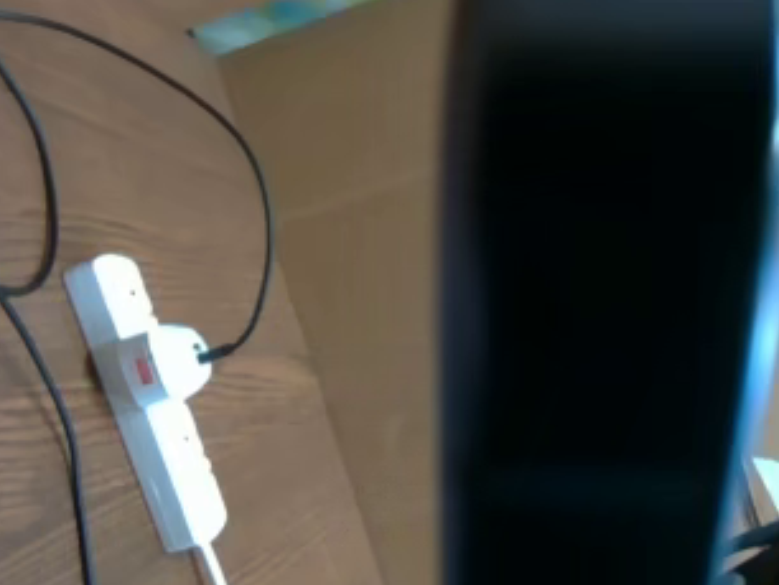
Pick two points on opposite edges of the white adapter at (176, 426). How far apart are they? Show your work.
True size: about 20.5 cm
Edges: (111, 255), (217, 533)
Size in pixels = sqrt((217 - 111)^2 + (533 - 255)^2) = 298 px
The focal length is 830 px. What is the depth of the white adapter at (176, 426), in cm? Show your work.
Distance = focal length * true size / size in pixels = 830 * 20.5 / 298 = 57.1 cm
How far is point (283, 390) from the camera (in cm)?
87.1
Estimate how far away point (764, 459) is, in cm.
92.9
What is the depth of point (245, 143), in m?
0.973
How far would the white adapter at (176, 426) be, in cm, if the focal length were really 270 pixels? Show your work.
Distance = focal length * true size / size in pixels = 270 * 20.5 / 298 = 18.6 cm
